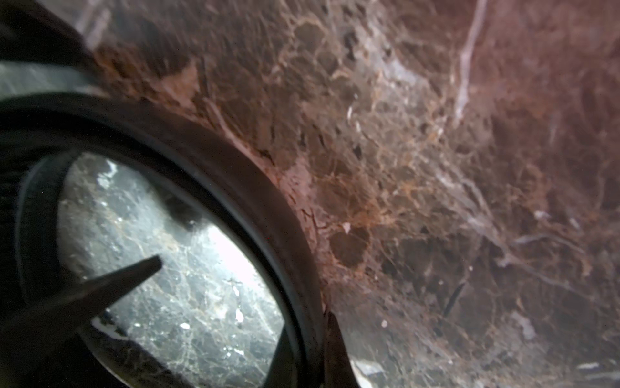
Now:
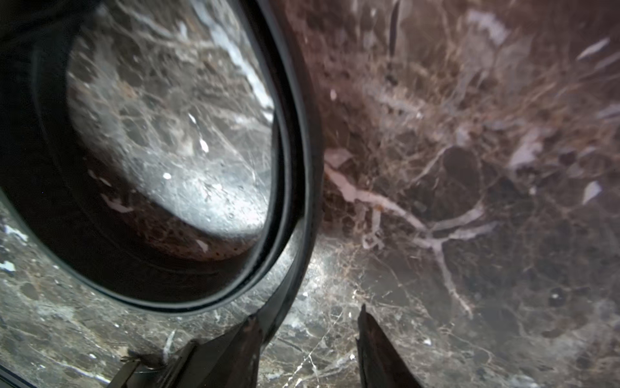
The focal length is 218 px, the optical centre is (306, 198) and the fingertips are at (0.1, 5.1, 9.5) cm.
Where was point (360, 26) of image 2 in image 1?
[426, 287]
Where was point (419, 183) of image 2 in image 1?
out of view
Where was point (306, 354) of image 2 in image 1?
out of view
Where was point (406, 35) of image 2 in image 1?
[461, 307]
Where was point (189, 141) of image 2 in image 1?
[224, 307]
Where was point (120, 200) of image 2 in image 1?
[116, 327]
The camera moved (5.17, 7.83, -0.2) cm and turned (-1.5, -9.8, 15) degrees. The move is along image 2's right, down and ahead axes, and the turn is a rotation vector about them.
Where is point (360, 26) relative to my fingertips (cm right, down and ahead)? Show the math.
Same point in image 1: (426, 287)
Lens distortion: small
Corrected for the turn = (426, 287) rotated by (1.5, 9.8, -15) degrees = (500, 248)
Shift in y = 248 − 26 = 222 px
Pixels from centre = 248 − 198 = 50 px
Depth = (focal length × move down − pixels from centre × move ahead) / shift = (218 × 7.83 − 50 × (-0.2)) / 222 = (1706.94 − (-10)) / 222 = 1716.94 / 222 = 7.7 cm
Right of the camera ≈ 1.9 cm
Down from the camera ≈ -5.7 cm
From the fingertips = (right, down, depth) − fingertips = (1.9, -5.7, 7.7) − (0.1, 5.1, 9.5) = (1.8, -10.8, -1.8) cm
Would closing now pinch that exact spot? no
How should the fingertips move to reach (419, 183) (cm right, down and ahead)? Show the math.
Same point in image 1: out of view, so can't triangulate
Depth by eye ≈ 9.8 cm
Right of the camera = (x − centre x) × depth / focal length = (419 − 306) × 9.8 / 218 = 5.1 cm
Down from the camera = (y − centre y) × depth / focal length = (183 − 198) × 9.8 / 218 = -0.7 cm
From the fingertips = (right, down, depth) − fingertips = (5.1, -0.7, 9.8) − (0.1, 5.1, 9.5) = (5.0, -5.8, 0.3) cm
Would closing now pinch that exact spot? no
